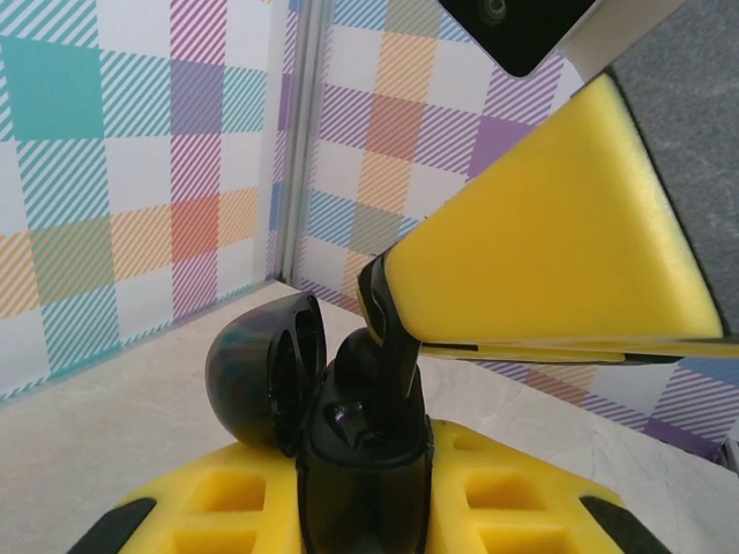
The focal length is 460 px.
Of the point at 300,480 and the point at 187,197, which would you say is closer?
the point at 300,480

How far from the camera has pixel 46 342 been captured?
0.506 meters

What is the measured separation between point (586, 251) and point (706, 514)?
60.0 centimetres

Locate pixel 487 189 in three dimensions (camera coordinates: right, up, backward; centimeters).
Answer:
(1.7, 1.2, -6.0)

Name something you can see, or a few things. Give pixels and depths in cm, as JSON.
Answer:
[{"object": "charging case", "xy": [364, 473], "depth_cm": 6.3}]

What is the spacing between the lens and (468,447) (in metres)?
0.075

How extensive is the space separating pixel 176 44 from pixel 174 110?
7.5 centimetres

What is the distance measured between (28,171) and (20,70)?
0.296 feet

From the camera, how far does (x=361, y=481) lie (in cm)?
6.3

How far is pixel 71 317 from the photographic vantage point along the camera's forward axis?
52.3cm

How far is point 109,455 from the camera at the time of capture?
423 millimetres

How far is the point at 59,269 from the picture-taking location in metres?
0.494

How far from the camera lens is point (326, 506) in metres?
0.065

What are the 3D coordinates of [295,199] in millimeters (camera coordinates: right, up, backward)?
(-121, 141, -808)

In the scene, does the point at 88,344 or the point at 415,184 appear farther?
the point at 415,184

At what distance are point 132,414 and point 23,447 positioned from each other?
0.093 metres

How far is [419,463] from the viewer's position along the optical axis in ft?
0.212

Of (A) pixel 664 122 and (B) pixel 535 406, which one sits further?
(B) pixel 535 406
